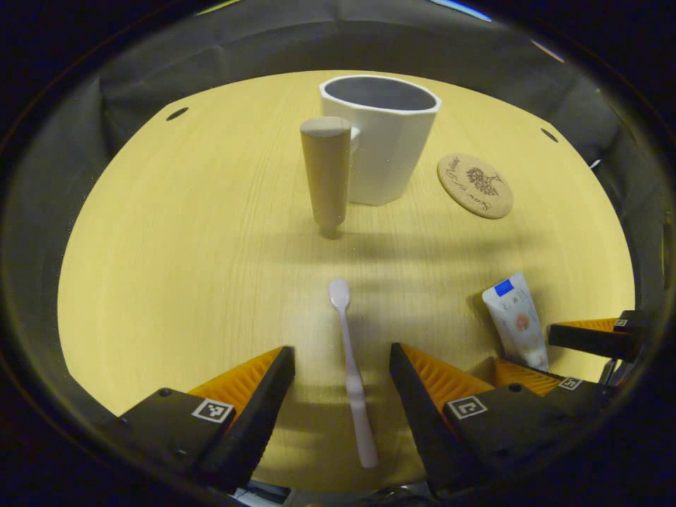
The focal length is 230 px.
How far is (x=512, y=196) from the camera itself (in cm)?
18.3

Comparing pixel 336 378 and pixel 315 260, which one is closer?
pixel 336 378

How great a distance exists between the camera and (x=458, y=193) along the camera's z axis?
7.12 inches

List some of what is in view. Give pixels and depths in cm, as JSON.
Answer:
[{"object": "toothbrush", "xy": [353, 381], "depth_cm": 12.2}, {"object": "table", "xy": [177, 268], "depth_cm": 15.7}, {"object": "wooden handle", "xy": [327, 176], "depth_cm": 9.9}]

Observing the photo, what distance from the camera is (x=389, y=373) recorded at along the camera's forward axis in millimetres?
129

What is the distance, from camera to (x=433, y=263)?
0.159 m

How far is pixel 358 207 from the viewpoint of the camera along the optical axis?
7.00 inches

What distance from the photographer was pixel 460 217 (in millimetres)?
175

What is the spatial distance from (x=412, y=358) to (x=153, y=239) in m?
0.249

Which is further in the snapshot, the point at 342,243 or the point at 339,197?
the point at 342,243

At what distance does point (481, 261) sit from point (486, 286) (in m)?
0.024

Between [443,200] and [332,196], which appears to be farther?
[443,200]

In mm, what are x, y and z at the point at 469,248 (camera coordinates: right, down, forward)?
(108, -5, 164)

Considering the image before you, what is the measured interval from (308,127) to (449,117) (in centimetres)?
30.2

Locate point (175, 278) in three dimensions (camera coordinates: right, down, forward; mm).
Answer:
(-137, 23, 153)

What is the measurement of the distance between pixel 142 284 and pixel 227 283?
10.1 centimetres

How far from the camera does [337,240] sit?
166 millimetres

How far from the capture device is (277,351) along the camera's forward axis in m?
0.125
